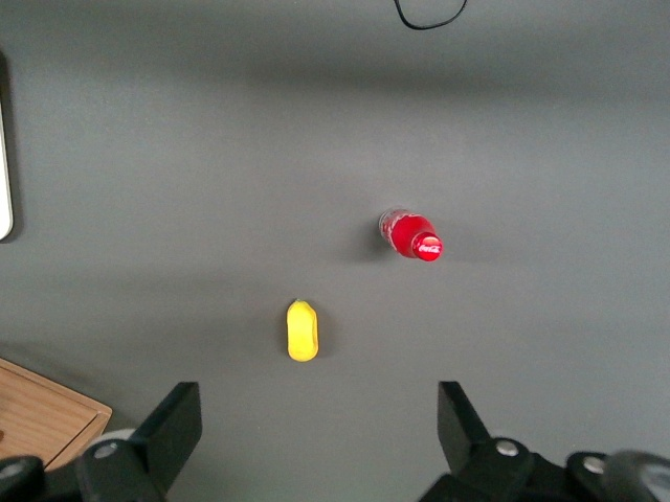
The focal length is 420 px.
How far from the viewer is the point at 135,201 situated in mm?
574

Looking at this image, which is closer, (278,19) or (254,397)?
(278,19)

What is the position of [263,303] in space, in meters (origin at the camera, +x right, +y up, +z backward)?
(-0.114, -0.082, -0.608)

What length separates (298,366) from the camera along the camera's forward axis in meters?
0.632

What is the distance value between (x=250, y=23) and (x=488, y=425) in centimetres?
71.0

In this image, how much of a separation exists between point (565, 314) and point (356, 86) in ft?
1.511

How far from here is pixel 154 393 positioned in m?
0.652

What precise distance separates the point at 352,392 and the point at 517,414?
10.72 inches

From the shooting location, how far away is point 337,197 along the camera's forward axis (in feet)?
1.919

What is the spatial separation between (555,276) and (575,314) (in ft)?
0.236

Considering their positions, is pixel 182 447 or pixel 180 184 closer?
pixel 182 447

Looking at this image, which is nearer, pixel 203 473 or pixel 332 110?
pixel 332 110

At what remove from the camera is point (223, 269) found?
1.956 feet

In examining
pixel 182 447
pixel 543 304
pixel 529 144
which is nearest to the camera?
pixel 182 447

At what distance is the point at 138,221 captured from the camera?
1.897 feet

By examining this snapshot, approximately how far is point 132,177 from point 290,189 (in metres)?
0.214

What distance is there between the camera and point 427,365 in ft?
2.107

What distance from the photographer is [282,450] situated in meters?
0.660

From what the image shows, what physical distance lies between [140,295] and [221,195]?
0.188 metres

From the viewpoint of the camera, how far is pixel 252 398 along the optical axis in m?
0.639

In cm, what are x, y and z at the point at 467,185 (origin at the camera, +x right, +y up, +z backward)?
(17.9, 8.9, -59.1)

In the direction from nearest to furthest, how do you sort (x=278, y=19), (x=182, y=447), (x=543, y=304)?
(x=182, y=447) < (x=278, y=19) < (x=543, y=304)

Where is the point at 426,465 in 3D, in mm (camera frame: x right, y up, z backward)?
(140, -361, -689)
